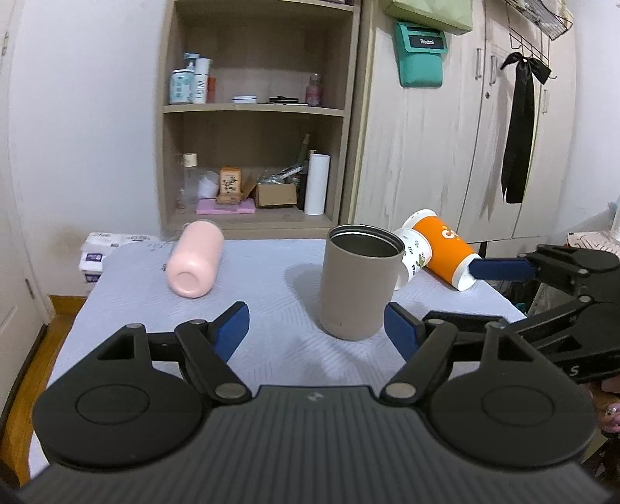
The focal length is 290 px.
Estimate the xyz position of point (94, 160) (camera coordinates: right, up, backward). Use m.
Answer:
(-0.839, 0.298, -0.841)

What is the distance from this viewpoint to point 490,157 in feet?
2.537

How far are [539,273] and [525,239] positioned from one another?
114.7 centimetres

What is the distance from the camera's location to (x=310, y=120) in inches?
36.46

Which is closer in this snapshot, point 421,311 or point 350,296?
point 350,296

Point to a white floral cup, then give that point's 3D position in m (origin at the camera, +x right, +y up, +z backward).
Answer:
(415, 256), at (0.137, -0.024, -0.373)

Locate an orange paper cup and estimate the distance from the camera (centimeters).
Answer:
[442, 248], 40.0 centimeters

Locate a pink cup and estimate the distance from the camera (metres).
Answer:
[196,261], 0.296 metres

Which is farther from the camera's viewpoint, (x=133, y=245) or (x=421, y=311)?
(x=133, y=245)

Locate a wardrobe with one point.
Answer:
(446, 136)

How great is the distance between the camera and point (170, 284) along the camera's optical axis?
29.6 cm

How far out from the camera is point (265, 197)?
2.747ft

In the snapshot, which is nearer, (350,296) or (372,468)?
(372,468)

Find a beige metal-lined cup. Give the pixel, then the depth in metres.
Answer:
(359, 279), 0.248 metres

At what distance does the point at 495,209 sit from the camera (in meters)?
0.874

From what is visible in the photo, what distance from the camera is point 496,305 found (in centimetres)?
35.3

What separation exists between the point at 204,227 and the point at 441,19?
66.6 cm

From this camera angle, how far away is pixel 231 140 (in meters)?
0.900

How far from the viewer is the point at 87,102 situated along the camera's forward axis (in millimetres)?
736

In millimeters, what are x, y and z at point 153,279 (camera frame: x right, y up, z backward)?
(-210, -54, -335)

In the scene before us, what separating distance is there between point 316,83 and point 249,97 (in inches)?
10.14

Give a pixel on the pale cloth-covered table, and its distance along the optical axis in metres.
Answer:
(271,349), 0.262 metres

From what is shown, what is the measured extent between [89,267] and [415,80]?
1.067 m
